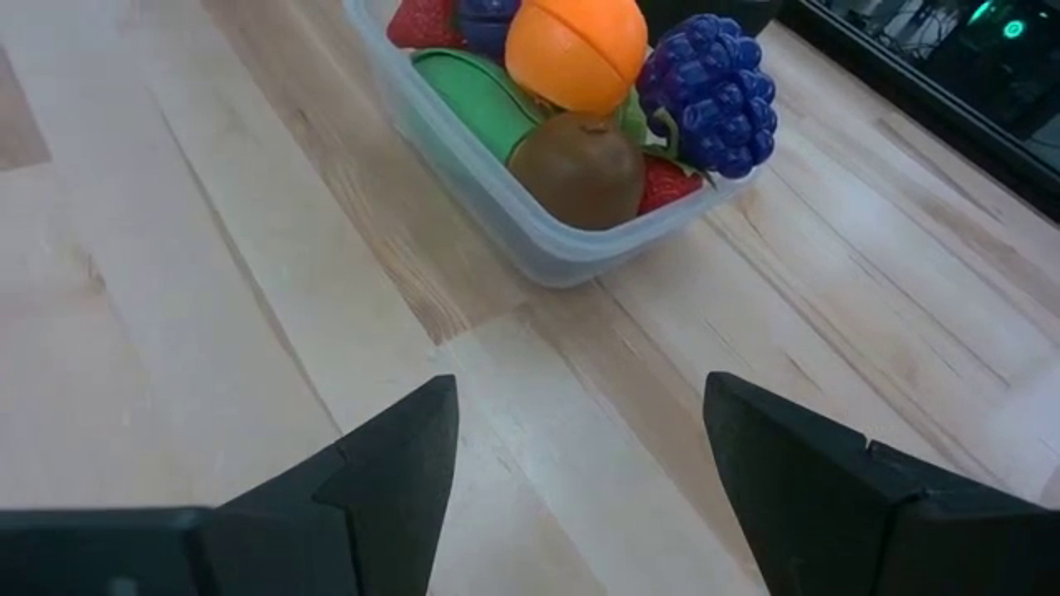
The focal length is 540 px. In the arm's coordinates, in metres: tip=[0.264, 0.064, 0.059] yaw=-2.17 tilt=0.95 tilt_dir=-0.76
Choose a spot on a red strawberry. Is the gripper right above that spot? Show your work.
Red strawberry: at (421, 27)
Going straight down, the gripper lands at: (504, 492)
Offset right in the image ≈ -0.052 m
Offset up in the image ≈ 0.186 m
Image right, in the arm's axes = (cos(yaw), sin(yaw)) = (cos(-2.17), sin(-2.17)) = (-0.564, -0.826)
Image up, in the arm's axes = (-sin(yaw), cos(yaw)) = (0.826, -0.564)
Move = offset right × image right + offset up × image up = -0.052 × (-0.564, -0.826) + 0.186 × (0.826, -0.564) = (0.183, -0.062) m
Goal = tip + move = (0.264, 0.064) + (0.183, -0.062) = (0.447, 0.002) m
Length of the move = √(0.183² + (-0.062)²) = 0.193 m
Lined up (within 0.02 m)? 0.193 ≥ 0.02, so no
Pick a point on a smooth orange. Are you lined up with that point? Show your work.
Smooth orange: at (575, 48)
Going straight down, the gripper lands at: (504, 492)
Offset right in the image ≈ 0.005 m
Offset up in the image ≈ 0.132 m
Image right, in the arm's axes = (cos(yaw), sin(yaw)) = (cos(-2.17), sin(-2.17)) = (-0.564, -0.826)
Image up, in the arm's axes = (-sin(yaw), cos(yaw)) = (0.826, -0.564)
Move = offset right × image right + offset up × image up = 0.005 × (-0.564, -0.826) + 0.132 × (0.826, -0.564) = (0.106, -0.079) m
Goal = tip + move = (0.264, 0.064) + (0.106, -0.079) = (0.370, -0.015) m
Length of the move = √(0.106² + (-0.079)²) = 0.132 m
Lined up (within 0.02 m)? 0.132 ≥ 0.02, so no
